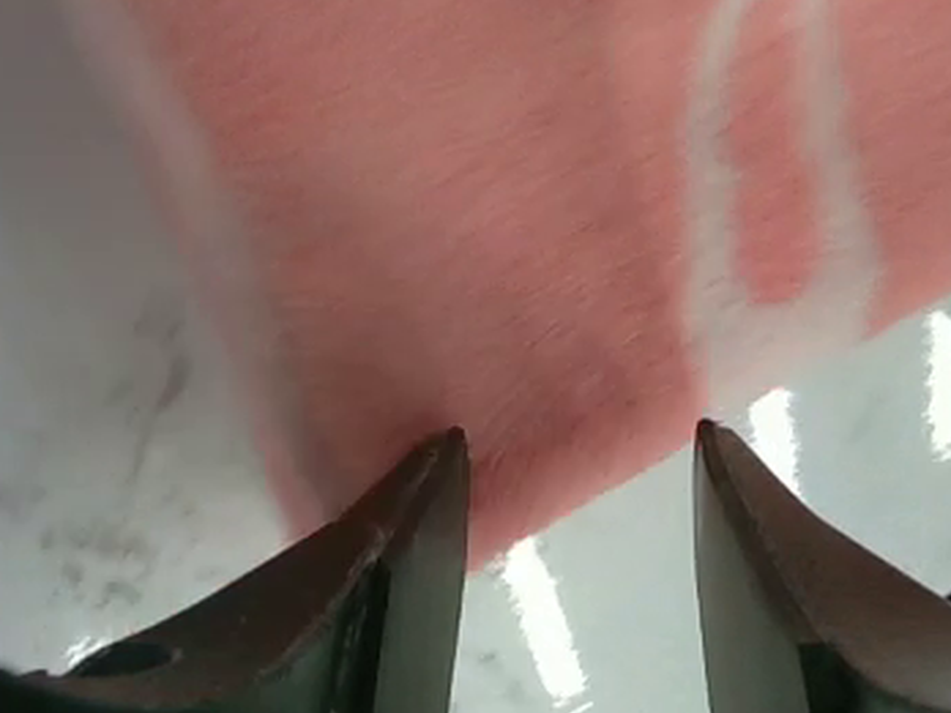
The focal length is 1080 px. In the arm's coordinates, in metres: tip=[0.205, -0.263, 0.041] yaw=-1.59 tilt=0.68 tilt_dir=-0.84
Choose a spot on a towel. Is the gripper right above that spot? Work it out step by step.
Towel: at (586, 34)
Going straight down, the gripper lands at: (472, 362)
Offset right in the image ≈ 0.020 m
Offset up in the image ≈ 0.051 m
Image right, in the arm's axes = (cos(yaw), sin(yaw)) = (cos(-1.59), sin(-1.59)) = (-0.019, -1.000)
Image up, in the arm's axes = (-sin(yaw), cos(yaw)) = (1.000, -0.019)
Move = offset right * image right + offset up * image up = 0.020 * (-0.019, -1.000) + 0.051 * (1.000, -0.019) = (0.051, -0.021) m
New position = tip + move = (0.205, -0.263) + (0.051, -0.021) = (0.256, -0.284) m
Distance to move = sqrt(0.051^2 + (-0.021)^2) = 0.055 m
Lined up (within 0.02 m)? 0.055 >= 0.02, so no
